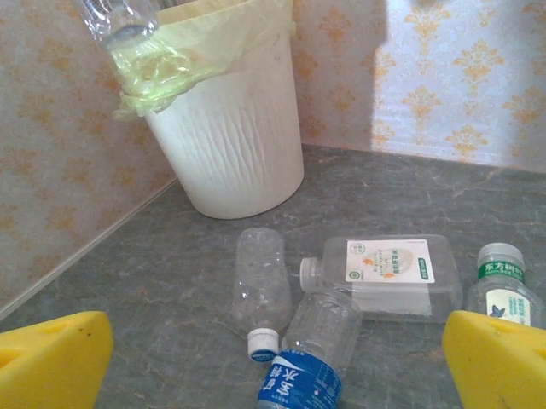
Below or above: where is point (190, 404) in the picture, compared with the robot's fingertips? Below.
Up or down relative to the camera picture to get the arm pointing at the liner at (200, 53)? Up.
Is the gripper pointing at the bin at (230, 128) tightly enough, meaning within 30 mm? No.
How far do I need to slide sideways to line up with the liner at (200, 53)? Left 86 mm.
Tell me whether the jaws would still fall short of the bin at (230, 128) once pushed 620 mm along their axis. No.
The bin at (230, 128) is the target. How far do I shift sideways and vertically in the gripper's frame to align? Left 62 mm / down 35 mm.
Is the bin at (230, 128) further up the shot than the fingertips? Yes.
